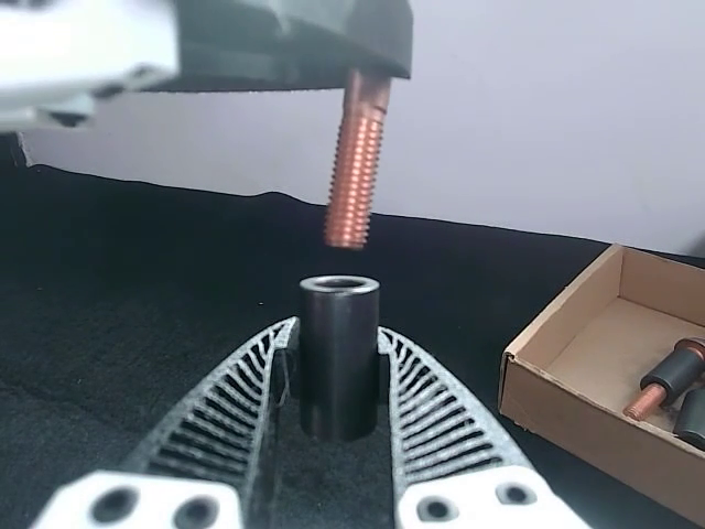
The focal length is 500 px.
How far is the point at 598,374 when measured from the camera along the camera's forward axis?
0.922 ft

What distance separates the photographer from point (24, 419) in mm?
285

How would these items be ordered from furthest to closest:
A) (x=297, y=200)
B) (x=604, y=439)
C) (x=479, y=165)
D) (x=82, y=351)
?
1. (x=297, y=200)
2. (x=479, y=165)
3. (x=82, y=351)
4. (x=604, y=439)

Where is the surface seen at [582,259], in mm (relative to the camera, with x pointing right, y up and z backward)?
(188, -2, -403)

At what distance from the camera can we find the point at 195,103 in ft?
1.674

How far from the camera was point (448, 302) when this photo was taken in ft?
1.178

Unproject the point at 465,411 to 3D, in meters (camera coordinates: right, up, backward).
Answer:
(0.023, -0.030, -0.096)

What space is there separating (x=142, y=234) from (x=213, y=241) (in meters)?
0.081

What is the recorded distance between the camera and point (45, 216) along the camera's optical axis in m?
0.547

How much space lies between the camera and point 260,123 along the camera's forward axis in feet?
1.621

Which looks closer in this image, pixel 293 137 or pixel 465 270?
pixel 465 270

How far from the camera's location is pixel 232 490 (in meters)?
0.075

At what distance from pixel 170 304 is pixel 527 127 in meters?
0.313

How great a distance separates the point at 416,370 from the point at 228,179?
0.467 metres

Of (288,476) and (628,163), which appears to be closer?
(288,476)

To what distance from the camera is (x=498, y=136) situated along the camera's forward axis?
16.35 inches

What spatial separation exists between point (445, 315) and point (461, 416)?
0.836 feet

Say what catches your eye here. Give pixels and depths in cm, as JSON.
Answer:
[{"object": "black sleeve", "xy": [339, 357], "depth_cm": 11.6}]
